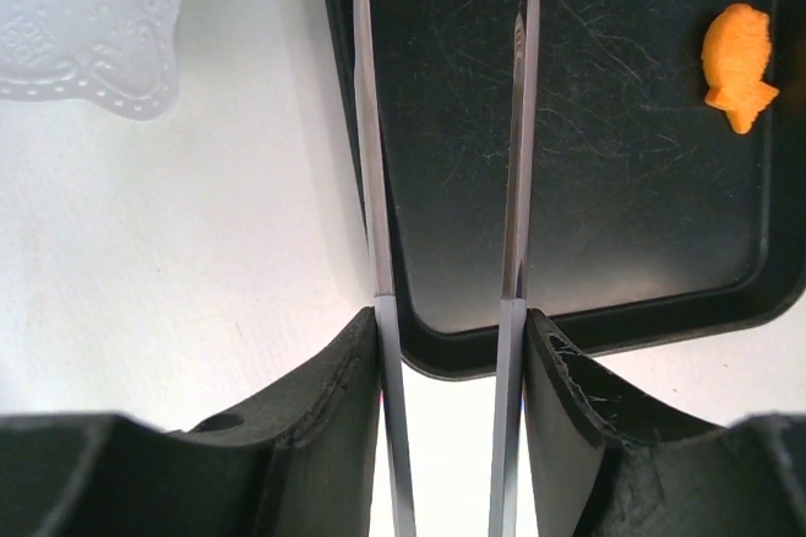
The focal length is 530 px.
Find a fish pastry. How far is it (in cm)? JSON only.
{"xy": [738, 65], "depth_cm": 26.2}
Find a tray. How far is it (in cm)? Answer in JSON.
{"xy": [671, 206], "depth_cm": 29.7}
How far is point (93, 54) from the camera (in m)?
0.232
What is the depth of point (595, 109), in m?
0.277
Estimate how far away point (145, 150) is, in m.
0.255
